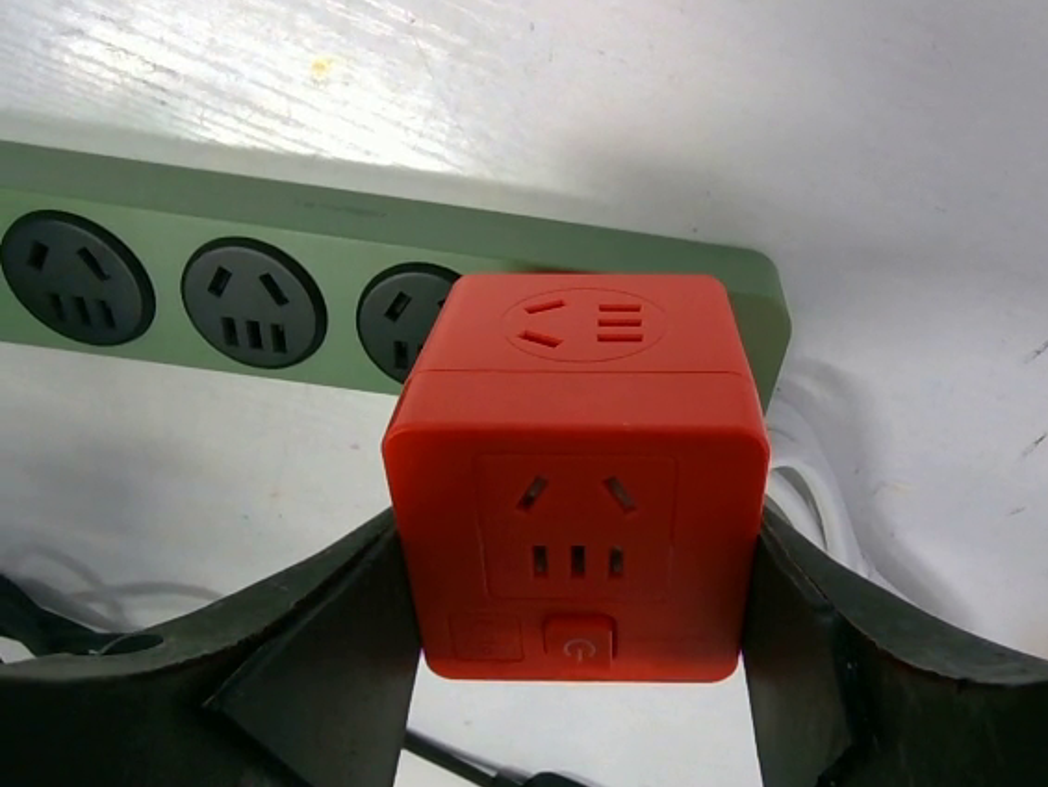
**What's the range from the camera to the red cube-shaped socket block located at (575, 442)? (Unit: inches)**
About 4.2 in.

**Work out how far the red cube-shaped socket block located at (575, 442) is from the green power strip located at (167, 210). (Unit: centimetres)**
About 13.3 cm.

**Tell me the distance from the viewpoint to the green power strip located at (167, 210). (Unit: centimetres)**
About 17.4 cm.

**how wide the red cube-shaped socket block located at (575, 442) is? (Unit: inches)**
About 2.2 in.

